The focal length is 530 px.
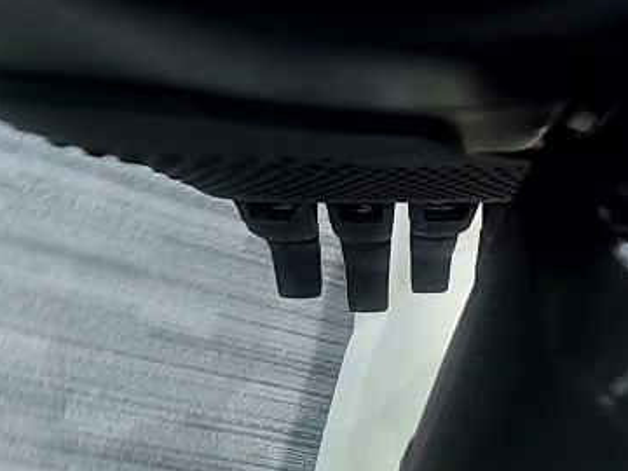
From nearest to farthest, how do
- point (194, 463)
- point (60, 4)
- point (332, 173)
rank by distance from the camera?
point (60, 4) < point (332, 173) < point (194, 463)

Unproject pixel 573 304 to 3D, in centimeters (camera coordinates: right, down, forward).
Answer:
(3.2, 0.8, 6.0)

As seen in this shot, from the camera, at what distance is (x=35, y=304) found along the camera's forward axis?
67.6cm

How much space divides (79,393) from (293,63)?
67.0 cm

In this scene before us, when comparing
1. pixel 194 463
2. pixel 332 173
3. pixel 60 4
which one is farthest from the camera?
pixel 194 463

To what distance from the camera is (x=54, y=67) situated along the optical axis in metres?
0.06

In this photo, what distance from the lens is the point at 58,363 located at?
0.66 metres

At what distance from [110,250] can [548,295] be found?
2.291 feet

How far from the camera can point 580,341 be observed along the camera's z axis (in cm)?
5.9

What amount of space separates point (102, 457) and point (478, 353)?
2.124ft

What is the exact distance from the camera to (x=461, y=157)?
6.8 cm

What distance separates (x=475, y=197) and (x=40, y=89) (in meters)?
0.06

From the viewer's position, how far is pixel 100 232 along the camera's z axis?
2.339 feet

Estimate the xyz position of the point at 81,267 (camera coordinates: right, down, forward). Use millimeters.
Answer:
(-267, 40, 696)

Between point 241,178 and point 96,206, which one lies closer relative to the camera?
point 241,178

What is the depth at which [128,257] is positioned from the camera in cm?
70.8

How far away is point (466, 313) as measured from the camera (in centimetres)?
8.0

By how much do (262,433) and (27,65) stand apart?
0.65 m

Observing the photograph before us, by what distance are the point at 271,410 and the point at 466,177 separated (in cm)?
63.8

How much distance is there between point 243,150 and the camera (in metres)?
0.07

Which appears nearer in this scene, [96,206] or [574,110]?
[574,110]

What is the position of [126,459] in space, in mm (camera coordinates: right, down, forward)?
(-201, 248, 629)

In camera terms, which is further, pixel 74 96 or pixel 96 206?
pixel 96 206
